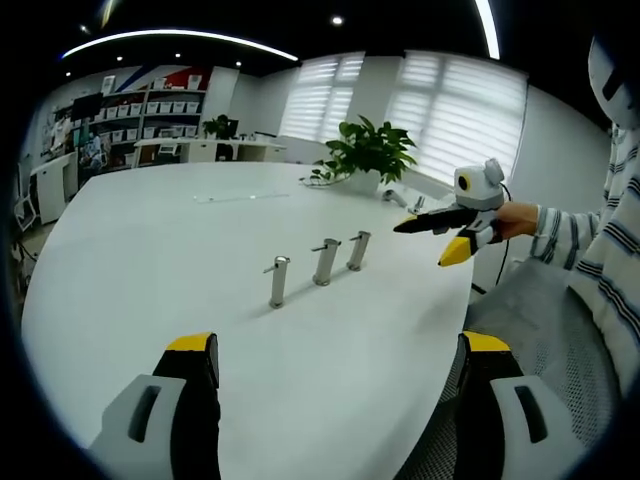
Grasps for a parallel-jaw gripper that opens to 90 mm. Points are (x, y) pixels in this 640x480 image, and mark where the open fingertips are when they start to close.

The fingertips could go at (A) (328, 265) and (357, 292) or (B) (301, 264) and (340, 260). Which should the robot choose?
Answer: B

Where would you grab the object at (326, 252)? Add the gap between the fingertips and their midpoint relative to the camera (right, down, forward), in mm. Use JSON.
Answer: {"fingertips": [[309, 250], [346, 272]], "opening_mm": 63, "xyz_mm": [-10, 21, 289]}

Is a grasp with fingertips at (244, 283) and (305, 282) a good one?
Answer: Yes

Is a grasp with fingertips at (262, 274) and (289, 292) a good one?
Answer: Yes

